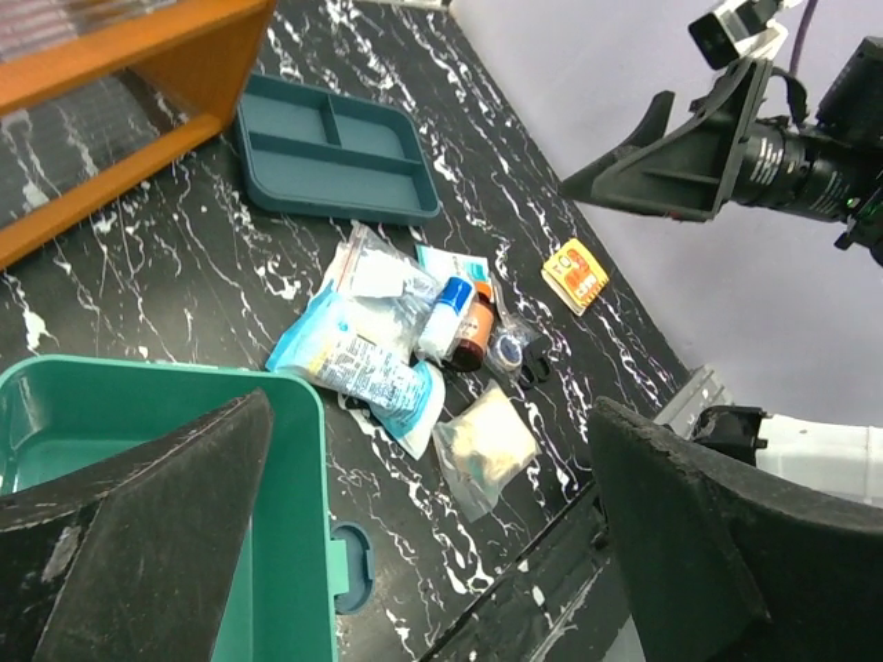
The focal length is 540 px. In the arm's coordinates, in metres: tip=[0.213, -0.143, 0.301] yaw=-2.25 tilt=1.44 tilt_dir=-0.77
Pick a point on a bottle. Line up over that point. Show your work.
Bottle: at (473, 334)
Where the gripper would land: (183, 546)
Error right in the image ≈ 0.212 m
Error up in the image ≈ 0.211 m
Image right, in the arm's axes = (cos(yaw), sin(yaw)) = (cos(-2.25), sin(-2.25)) = (-0.628, -0.778)
Image up, in the arm's axes = (-sin(yaw), cos(yaw)) = (0.778, -0.628)
Move = error right × image right + error up × image up = 0.212 × (-0.628, -0.778) + 0.211 × (0.778, -0.628) = (0.031, -0.297) m
New position = tip + move = (0.213, -0.143) + (0.031, -0.297) = (0.244, -0.440) m
Length of the move = √(0.031² + (-0.297)²) = 0.299 m
Lined up already (within 0.02 m)? 0.299 ≥ 0.02, so no
